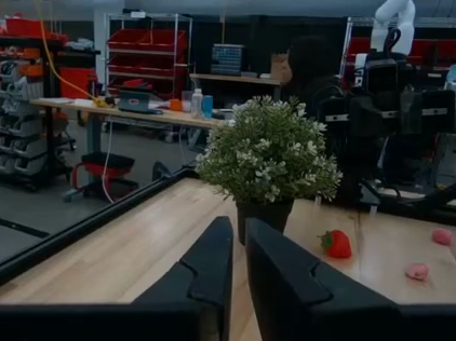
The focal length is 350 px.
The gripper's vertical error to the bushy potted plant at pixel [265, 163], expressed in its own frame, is 9 centimetres down.
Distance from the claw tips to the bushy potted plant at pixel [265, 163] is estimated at 38 centimetres.
